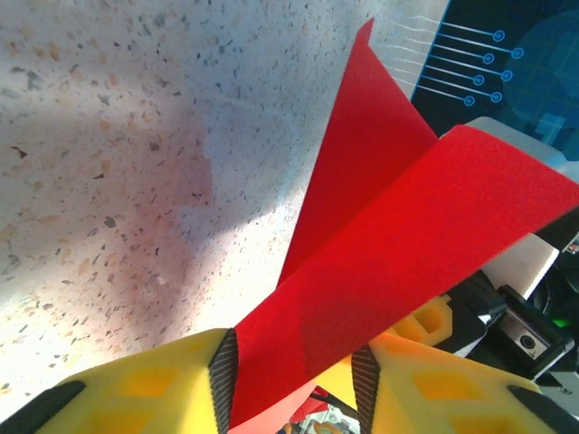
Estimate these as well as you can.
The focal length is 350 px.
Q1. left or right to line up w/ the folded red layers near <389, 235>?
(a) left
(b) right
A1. (b) right

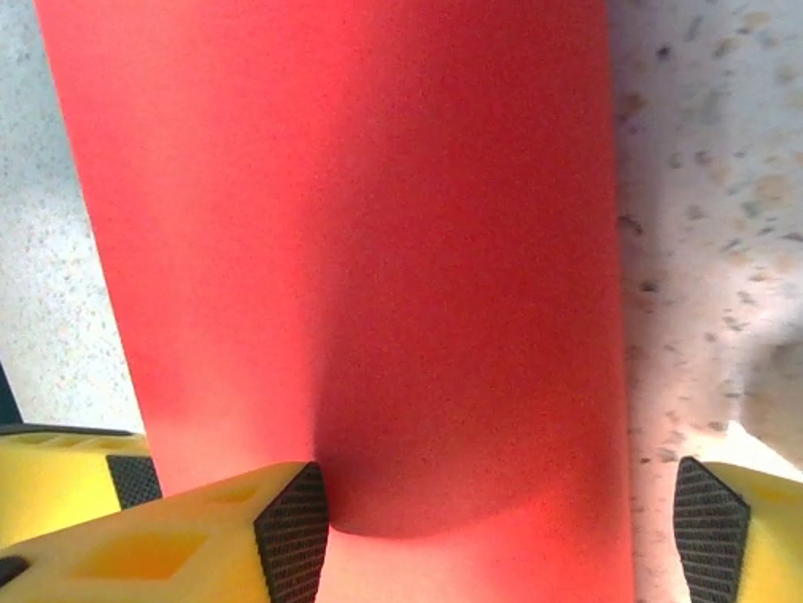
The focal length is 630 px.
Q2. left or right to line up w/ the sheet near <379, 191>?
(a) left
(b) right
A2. (a) left

